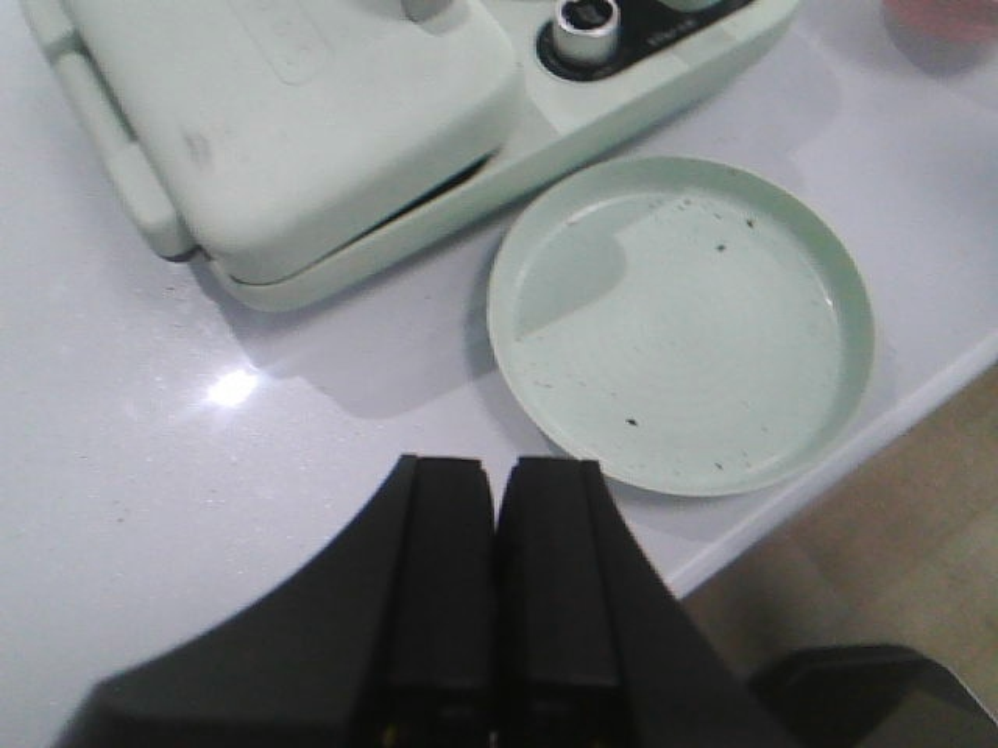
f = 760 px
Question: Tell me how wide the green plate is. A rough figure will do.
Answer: 18cm.

